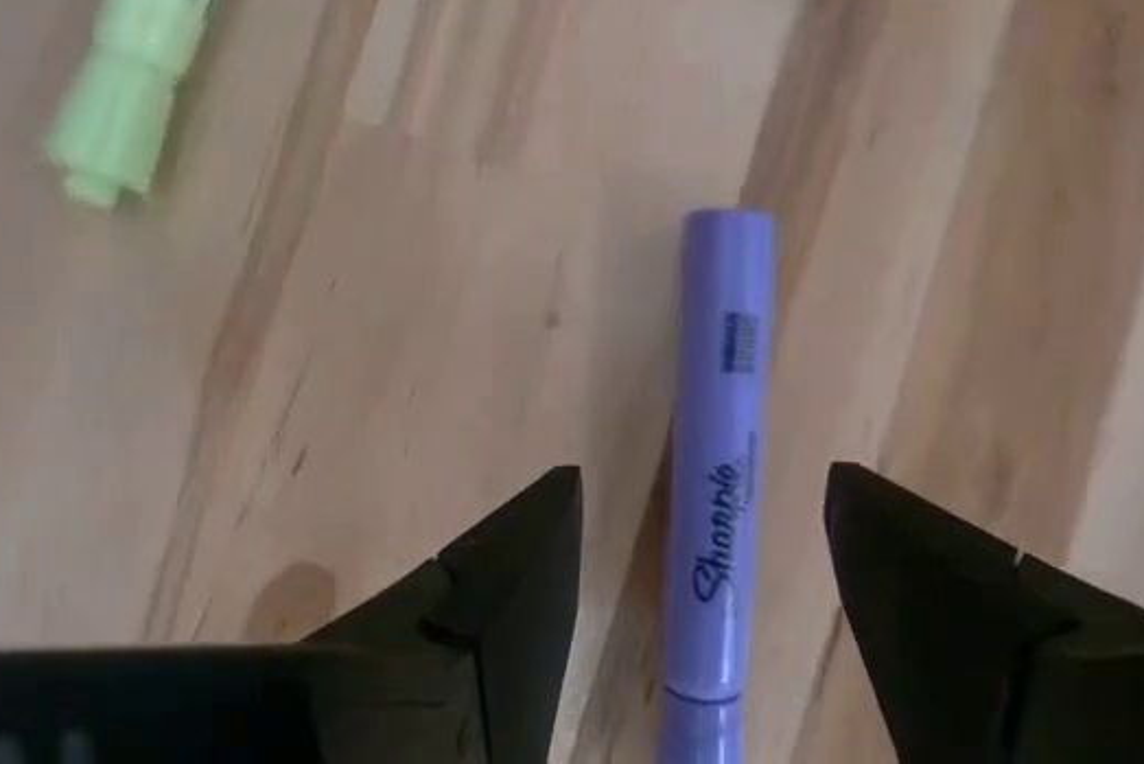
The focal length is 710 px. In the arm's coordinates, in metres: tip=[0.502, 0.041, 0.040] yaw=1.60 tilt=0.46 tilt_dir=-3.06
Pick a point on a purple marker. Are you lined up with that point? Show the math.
Purple marker: at (727, 257)
Where the gripper would land: (705, 481)
Gap right in the picture ~ 0.004 m
Gap up in the picture ~ 0.043 m
Picture right, in the arm's axes = (cos(yaw), sin(yaw)) = (cos(1.60), sin(1.60)) = (-0.029, 1.000)
Picture up, in the arm's axes = (-sin(yaw), cos(yaw)) = (-1.000, -0.029)
Move = gap right * picture right + gap up * picture up = 0.004 * (-0.029, 1.000) + 0.043 * (-1.000, -0.029) = (-0.043, 0.003) m
Target = tip + move = (0.502, 0.041) + (-0.043, 0.003) = (0.459, 0.044) m
Distance to move = sqrt((-0.043)**2 + 0.003**2) = 0.043 m
Lined up (within 0.02 m)? 0.043 >= 0.02, so no
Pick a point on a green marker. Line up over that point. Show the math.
Green marker: at (114, 110)
Where the gripper would land: (705, 481)
Gap right in the picture ~ -0.118 m
Gap up in the picture ~ 0.072 m
Picture right, in the arm's axes = (cos(yaw), sin(yaw)) = (cos(1.60), sin(1.60)) = (-0.029, 1.000)
Picture up, in the arm's axes = (-sin(yaw), cos(yaw)) = (-1.000, -0.029)
Move = gap right * picture right + gap up * picture up = -0.118 * (-0.029, 1.000) + 0.072 * (-1.000, -0.029) = (-0.069, -0.120) m
Target = tip + move = (0.502, 0.041) + (-0.069, -0.120) = (0.433, -0.079) m
Distance to move = sqrt((-0.069)**2 + (-0.120)**2) = 0.138 m
Lined up before moving (within 0.02 m)? 0.138 >= 0.02, so no
